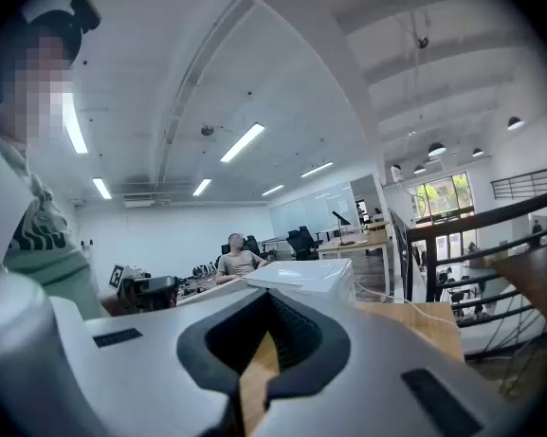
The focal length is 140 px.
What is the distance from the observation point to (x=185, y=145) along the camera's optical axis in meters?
2.84

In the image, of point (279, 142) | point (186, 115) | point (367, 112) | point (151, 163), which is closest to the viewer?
point (367, 112)

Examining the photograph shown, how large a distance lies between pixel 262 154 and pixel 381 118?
3.58 meters

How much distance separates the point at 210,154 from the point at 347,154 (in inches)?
176.21

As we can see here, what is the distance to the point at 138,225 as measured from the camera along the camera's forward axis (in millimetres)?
3632

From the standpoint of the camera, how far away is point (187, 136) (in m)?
2.58

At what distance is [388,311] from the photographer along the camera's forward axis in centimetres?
44.2

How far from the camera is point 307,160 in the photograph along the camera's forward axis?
5380 mm

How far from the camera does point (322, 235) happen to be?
509.2 cm

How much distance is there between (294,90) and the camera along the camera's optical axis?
214.4 centimetres

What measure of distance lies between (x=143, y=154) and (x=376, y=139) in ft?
14.72

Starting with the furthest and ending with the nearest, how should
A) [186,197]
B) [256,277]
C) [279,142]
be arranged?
1. [186,197]
2. [279,142]
3. [256,277]

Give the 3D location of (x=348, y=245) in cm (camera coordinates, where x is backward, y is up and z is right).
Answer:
(-179.9, -35.5, 101.3)

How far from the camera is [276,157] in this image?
470.9 centimetres

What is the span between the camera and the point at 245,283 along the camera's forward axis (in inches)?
24.65

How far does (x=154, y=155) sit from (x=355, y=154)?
19.074 ft

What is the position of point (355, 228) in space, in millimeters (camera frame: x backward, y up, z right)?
(-4583, -350, 2856)

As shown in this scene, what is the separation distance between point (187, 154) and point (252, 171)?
100.20 inches

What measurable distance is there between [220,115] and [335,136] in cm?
335.9

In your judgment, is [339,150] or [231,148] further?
[339,150]

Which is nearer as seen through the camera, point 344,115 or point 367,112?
point 367,112

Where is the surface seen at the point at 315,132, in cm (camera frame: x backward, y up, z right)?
(-362.4, 242.5, 117.3)

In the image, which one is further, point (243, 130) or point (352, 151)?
point (352, 151)
